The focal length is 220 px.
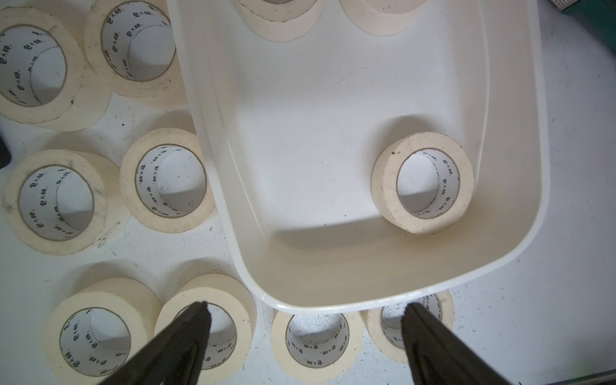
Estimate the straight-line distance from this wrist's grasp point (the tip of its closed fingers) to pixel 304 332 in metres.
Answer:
0.248

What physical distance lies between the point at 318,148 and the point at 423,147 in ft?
0.412

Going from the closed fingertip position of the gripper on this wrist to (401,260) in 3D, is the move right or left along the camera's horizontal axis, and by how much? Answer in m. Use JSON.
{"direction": "right", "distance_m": 0.112}

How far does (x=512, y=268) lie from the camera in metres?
0.310

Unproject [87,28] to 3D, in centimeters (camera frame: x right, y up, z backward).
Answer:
(-23.6, 16.5, -23.1)

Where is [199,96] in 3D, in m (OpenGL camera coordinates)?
(-0.096, 0.079, -0.192)

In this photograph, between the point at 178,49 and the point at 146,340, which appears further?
the point at 146,340

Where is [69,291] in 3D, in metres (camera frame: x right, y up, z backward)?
(-0.312, -0.123, -0.282)

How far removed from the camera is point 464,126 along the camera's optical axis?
0.940 feet

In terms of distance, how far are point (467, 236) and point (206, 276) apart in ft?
1.064

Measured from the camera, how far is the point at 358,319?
269 millimetres

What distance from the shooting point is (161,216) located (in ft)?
0.814

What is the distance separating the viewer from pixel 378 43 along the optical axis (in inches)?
10.97

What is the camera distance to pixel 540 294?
0.315 metres

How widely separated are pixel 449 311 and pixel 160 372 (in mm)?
320

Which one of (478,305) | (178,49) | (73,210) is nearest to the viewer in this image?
(178,49)

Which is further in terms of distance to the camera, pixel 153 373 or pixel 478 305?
pixel 478 305

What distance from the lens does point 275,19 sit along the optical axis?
0.779ft

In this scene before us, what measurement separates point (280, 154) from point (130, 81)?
0.590ft

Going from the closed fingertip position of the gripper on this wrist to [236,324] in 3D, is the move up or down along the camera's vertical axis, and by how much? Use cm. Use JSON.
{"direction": "down", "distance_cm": 10.0}

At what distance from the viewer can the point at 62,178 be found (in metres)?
0.272

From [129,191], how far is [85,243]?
76 mm

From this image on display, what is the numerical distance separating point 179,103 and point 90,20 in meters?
0.108

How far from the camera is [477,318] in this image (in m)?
0.313

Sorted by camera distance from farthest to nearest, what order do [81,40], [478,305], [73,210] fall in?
[478,305], [73,210], [81,40]

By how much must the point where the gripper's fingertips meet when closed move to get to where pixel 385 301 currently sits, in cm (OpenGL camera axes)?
(7.6, -4.9, -11.4)

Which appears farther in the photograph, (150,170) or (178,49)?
(150,170)
